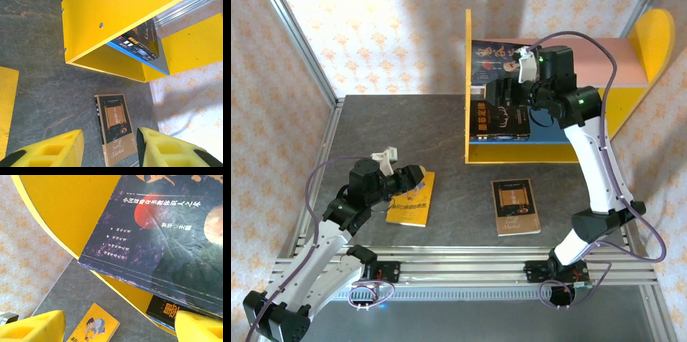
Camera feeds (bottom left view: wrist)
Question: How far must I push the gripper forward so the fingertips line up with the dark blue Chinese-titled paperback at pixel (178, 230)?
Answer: 32 millimeters

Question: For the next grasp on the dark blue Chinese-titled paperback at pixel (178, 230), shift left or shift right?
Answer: Right

